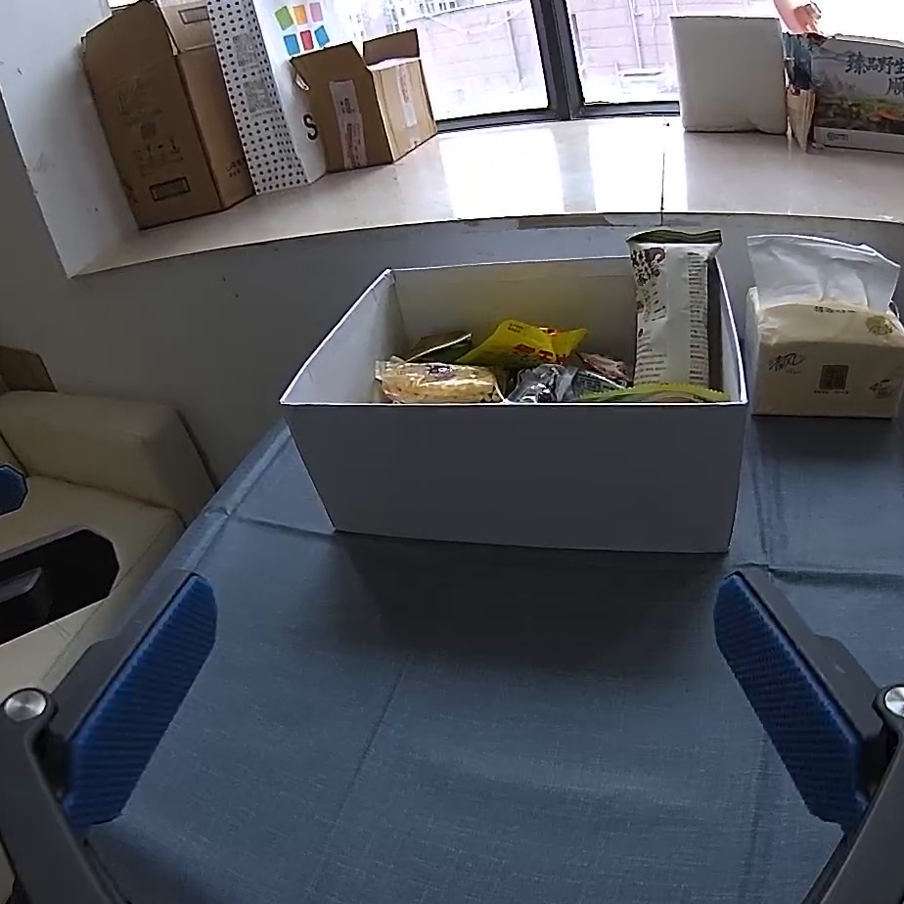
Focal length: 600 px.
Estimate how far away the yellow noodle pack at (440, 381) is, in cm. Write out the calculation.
Real span: about 8.9 cm
Endpoints: (374, 381), (496, 381)
Span in the image = 496 - 374 = 122 px
Distance from the camera = focal length * real span / span in the image = 600 * 8.9 / 122 = 43.8 cm
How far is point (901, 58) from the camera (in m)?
0.531
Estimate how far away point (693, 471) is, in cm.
32.4
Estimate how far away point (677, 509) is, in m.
0.344
